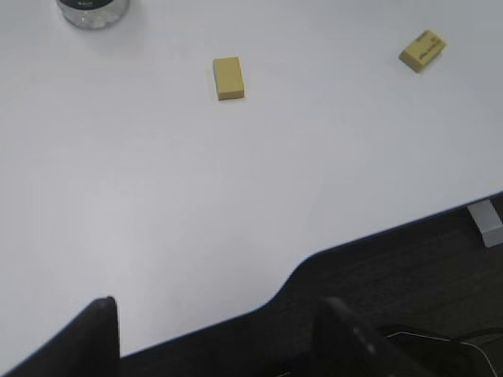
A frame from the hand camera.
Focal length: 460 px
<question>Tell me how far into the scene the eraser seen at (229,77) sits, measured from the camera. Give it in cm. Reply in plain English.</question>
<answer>I'd say 37.1 cm.</answer>
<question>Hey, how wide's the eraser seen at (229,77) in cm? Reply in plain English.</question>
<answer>Approximately 2.2 cm.</answer>
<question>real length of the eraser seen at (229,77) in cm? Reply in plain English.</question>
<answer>Approximately 3.5 cm.</answer>
